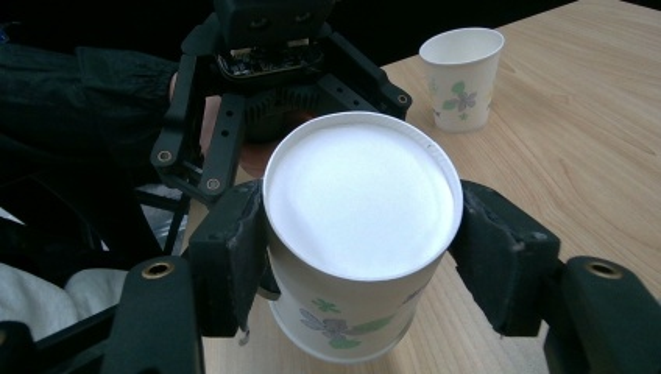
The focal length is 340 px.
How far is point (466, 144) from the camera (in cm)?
32.9
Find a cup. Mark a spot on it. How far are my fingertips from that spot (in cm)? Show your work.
Where the fingertips would meet: at (356, 206), depth: about 11.2 cm
Cup: at (364, 198), depth: about 8.5 cm
Forward = object depth - fingertip depth = 8.5 - 11.2 = -2.7 cm
Right of the fingertips: about 0.0 cm
Down from the fingertips: about -0.4 cm
Total distance = sqrt(forward^2 + right^2 + down^2) = sqrt((-2.7)^2 + 0.0^2 + (-0.4)^2) = 2.7 cm
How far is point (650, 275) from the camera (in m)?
0.202
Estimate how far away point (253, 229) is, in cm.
7.8
